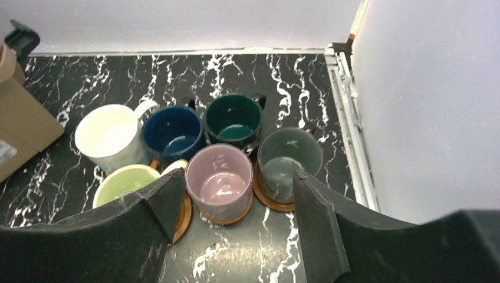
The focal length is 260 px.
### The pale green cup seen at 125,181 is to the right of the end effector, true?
no

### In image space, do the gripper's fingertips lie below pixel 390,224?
no

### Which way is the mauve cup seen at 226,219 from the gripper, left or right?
left

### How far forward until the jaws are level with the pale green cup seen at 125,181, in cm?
9.7 cm

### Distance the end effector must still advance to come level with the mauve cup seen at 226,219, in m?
0.071 m

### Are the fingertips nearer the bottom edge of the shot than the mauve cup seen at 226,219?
no

